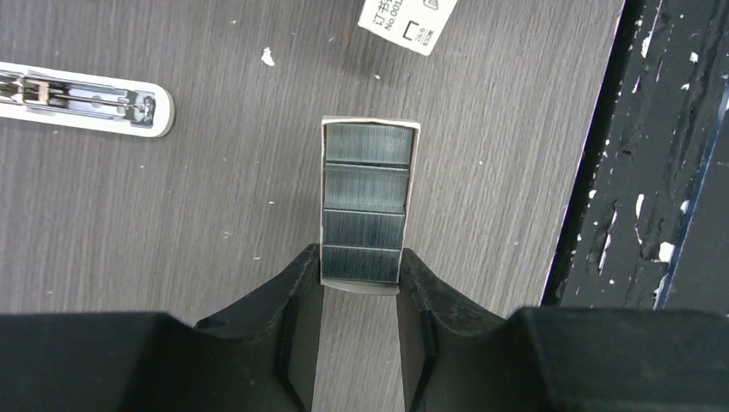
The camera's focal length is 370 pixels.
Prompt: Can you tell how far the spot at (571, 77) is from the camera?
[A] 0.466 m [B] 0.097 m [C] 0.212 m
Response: C

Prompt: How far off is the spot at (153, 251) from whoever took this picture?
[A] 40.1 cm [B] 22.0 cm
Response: B

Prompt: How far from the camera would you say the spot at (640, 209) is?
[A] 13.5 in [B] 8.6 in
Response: B

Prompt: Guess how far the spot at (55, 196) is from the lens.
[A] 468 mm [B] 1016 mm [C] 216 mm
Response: C

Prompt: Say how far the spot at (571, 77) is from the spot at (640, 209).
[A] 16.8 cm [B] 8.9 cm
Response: B

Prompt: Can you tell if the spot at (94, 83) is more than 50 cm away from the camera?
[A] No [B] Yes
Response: A

